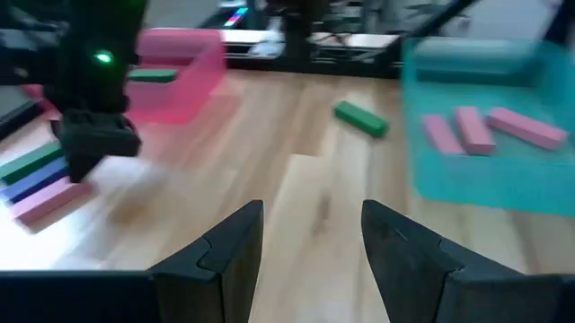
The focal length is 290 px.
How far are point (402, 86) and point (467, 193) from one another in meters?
0.240

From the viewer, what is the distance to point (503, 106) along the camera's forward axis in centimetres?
40.2

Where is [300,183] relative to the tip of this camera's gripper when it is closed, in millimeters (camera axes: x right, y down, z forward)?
(2, 2, 210)

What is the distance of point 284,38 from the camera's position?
48.5 cm

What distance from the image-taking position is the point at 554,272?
0.233 metres

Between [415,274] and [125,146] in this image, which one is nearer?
[415,274]

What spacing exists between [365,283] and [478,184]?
0.451 ft

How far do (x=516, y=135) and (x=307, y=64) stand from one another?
31.6cm

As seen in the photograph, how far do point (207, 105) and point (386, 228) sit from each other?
1.354 feet

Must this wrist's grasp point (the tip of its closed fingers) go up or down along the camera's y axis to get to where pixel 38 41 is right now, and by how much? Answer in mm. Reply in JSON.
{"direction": "up", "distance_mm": 114}

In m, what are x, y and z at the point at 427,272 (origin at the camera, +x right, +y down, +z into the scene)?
(0.032, 0.025, 0.066)

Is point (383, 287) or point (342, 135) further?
point (342, 135)

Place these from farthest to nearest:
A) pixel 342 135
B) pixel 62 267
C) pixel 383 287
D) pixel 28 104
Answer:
pixel 28 104 → pixel 342 135 → pixel 62 267 → pixel 383 287

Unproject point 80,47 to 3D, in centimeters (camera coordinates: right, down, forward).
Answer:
(-16.9, -9.5, 23.3)

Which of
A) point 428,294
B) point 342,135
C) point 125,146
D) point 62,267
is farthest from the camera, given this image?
point 342,135

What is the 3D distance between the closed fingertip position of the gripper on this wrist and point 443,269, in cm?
5.4

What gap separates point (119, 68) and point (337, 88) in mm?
312

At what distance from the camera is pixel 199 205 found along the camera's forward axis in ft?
1.002

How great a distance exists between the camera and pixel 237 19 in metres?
1.712

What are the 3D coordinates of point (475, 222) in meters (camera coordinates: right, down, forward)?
(0.175, 0.055, 0.271)

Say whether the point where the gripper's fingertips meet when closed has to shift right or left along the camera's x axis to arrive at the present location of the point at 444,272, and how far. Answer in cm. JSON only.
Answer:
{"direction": "right", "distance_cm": 2.2}

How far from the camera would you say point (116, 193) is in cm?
32.4

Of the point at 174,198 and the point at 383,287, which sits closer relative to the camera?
the point at 383,287

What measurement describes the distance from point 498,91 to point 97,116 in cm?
51.3

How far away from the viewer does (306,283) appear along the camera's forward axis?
0.238 m

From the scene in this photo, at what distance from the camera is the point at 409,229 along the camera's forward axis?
0.080 metres

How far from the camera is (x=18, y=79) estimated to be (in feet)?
0.729
